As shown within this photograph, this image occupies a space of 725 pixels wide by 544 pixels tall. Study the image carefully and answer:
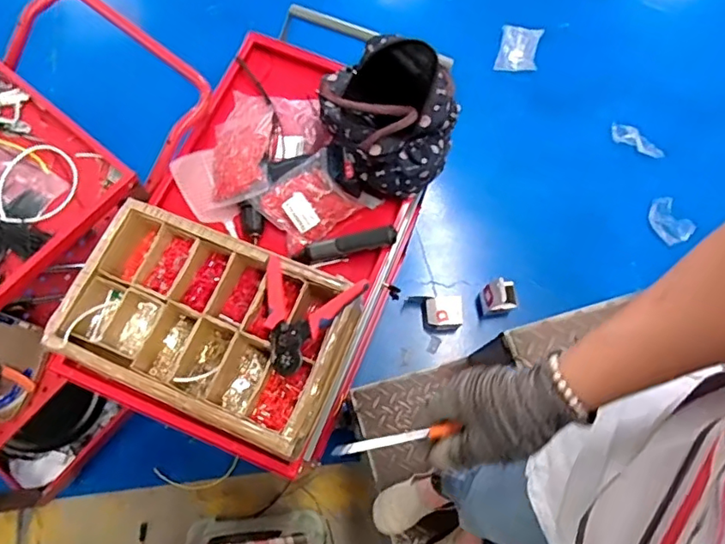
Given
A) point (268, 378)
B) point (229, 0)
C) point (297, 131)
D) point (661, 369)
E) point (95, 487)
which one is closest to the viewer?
point (661, 369)

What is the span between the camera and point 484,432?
1.275 ft

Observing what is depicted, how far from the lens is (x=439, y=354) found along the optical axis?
1.75 meters

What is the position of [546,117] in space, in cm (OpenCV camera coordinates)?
(67.5, -56.7, 203.1)

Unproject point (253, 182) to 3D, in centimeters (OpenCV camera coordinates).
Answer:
(-18.0, -14.8, 90.6)

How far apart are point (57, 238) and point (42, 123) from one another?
0.21 metres

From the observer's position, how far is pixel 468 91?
80.80 inches

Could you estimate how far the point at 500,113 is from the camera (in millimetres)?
2036

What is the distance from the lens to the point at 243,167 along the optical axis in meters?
0.92

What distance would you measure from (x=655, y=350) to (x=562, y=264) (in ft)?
5.38

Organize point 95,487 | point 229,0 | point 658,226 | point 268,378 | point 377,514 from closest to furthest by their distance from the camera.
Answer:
point 268,378 → point 377,514 → point 95,487 → point 658,226 → point 229,0

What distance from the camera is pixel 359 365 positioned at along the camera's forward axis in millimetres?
1641

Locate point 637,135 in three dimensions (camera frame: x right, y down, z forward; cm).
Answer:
(98.8, -49.1, 198.5)

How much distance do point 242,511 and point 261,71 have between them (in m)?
1.21

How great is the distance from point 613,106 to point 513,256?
67.4cm

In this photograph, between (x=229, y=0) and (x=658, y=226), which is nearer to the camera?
(x=658, y=226)

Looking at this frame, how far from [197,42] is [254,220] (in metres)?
1.94

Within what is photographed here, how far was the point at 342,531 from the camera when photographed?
5.253 ft

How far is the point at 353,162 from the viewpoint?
0.90m

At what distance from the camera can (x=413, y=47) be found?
0.84 m

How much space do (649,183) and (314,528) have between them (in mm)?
1587

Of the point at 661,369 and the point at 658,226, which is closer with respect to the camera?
the point at 661,369

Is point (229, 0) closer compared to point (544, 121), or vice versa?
point (544, 121)
